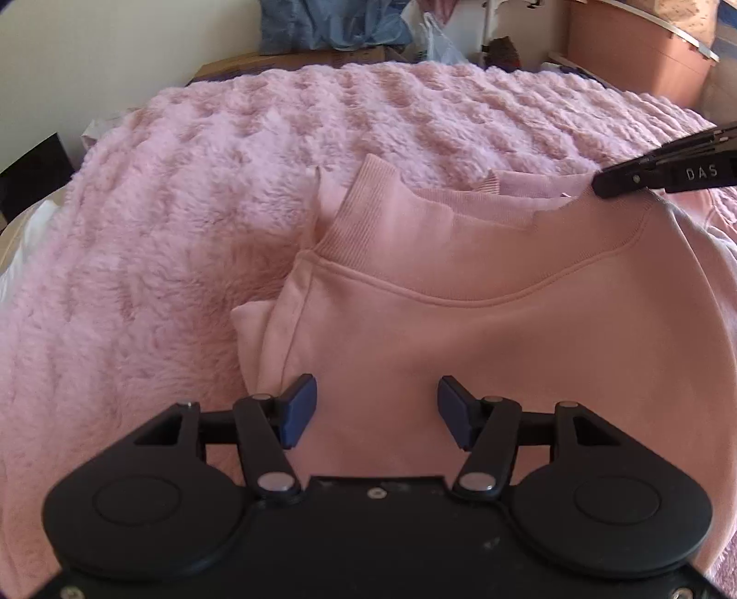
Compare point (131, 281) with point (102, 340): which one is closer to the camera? point (102, 340)
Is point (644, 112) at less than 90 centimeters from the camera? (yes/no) Yes
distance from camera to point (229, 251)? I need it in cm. 22.1
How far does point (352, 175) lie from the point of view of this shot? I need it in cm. 27.5
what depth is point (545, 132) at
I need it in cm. 34.3
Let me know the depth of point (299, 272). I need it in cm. 17.9
